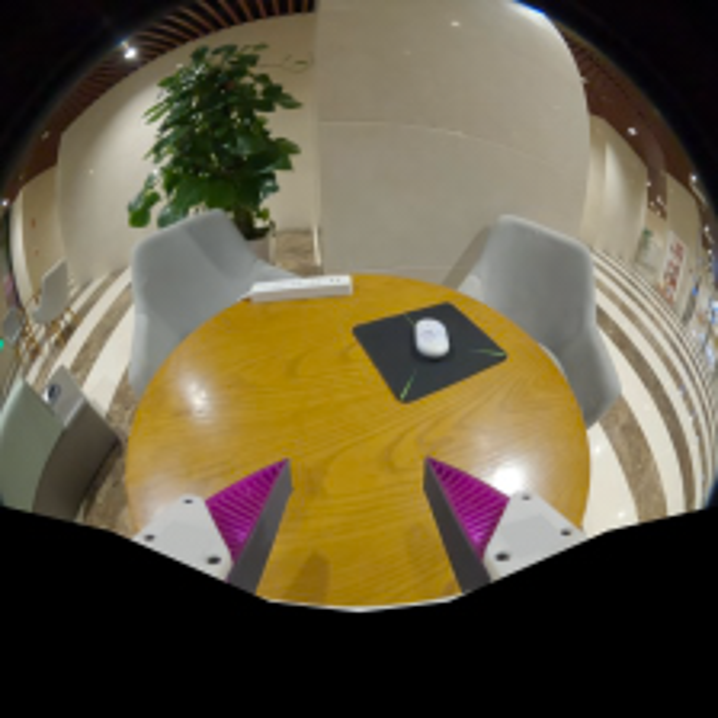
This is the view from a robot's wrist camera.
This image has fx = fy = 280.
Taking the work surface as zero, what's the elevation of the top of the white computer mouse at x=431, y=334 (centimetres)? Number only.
2.8
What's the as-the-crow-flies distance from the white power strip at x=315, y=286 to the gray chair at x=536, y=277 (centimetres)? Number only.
90.5
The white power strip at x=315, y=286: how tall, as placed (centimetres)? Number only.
2.9
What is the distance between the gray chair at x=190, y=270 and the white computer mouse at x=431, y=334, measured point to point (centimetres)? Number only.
101.6
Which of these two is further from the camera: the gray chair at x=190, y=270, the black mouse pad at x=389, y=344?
gray chair
